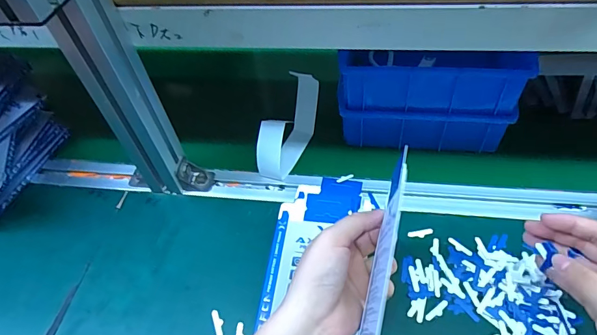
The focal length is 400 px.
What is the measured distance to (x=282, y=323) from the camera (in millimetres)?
284

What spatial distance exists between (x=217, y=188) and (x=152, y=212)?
79mm

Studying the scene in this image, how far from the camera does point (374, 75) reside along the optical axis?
1.365 feet

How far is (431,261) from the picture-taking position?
1.304 ft

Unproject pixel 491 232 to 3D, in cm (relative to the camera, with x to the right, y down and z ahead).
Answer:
(20.1, 6.8, 40.9)

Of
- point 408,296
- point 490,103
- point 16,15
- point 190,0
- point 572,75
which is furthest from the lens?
point 572,75

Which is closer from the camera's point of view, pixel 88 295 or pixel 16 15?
pixel 16 15

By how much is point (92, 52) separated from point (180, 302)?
0.809ft

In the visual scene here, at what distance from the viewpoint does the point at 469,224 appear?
1.371 ft

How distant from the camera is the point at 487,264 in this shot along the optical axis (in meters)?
0.385

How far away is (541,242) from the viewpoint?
339 millimetres

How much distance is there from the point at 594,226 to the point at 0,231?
1.995ft

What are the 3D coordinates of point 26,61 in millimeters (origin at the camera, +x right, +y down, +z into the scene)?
(-327, -128, 483)

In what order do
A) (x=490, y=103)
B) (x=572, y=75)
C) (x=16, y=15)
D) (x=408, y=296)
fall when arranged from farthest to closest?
(x=572, y=75) → (x=490, y=103) → (x=408, y=296) → (x=16, y=15)

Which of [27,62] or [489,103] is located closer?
[489,103]

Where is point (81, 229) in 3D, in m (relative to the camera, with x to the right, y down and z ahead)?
(-0.253, 0.072, 0.468)

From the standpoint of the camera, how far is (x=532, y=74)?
15.20 inches

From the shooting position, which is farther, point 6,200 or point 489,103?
point 6,200

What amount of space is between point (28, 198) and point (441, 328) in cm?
50.4

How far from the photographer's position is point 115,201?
480 millimetres

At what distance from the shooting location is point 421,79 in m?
0.413

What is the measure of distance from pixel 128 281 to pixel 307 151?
25.2 centimetres

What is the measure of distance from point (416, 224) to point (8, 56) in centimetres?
50.0
